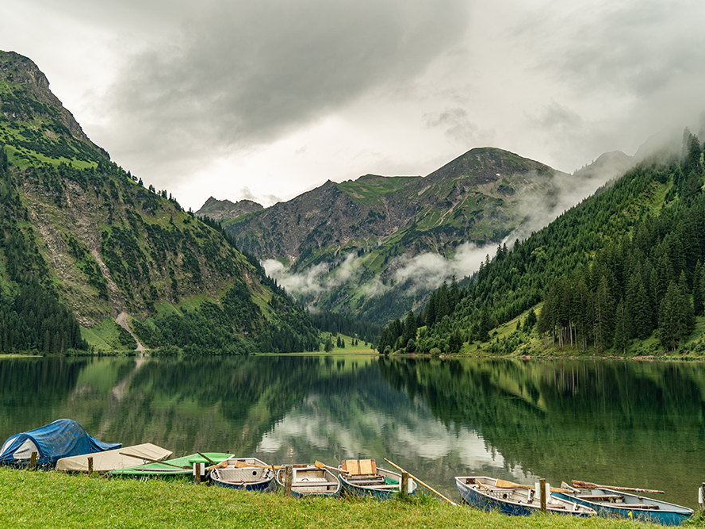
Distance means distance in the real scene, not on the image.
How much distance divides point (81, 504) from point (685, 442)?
162ft

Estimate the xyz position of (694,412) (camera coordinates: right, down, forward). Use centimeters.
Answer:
(4168, 1806, 6003)

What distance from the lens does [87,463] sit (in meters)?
36.7

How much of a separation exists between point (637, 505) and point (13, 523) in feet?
99.6

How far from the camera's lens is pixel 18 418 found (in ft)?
202

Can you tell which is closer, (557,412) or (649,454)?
(649,454)

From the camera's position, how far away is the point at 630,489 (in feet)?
95.3

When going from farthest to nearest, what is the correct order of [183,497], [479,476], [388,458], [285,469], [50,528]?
[388,458], [479,476], [285,469], [183,497], [50,528]

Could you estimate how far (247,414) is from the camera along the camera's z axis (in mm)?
72968

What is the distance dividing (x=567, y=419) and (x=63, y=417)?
63.2 meters

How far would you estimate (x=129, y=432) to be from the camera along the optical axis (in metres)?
56.1

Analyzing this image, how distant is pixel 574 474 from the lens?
37908 mm

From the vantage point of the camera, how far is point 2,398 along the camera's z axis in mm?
79143

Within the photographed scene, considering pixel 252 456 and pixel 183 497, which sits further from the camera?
pixel 252 456

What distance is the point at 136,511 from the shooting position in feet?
77.6

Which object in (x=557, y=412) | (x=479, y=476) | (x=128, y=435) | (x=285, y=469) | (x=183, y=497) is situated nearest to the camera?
(x=183, y=497)

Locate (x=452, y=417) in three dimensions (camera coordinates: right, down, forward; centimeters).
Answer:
(1334, 2049, 6615)

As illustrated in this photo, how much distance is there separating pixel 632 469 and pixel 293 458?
28.5m

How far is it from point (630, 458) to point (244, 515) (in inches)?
1343

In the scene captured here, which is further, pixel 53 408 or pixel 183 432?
pixel 53 408

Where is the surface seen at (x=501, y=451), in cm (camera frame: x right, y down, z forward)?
(1396, 1757, 4633)

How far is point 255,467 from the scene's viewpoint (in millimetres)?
35811

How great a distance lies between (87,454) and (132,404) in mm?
43197
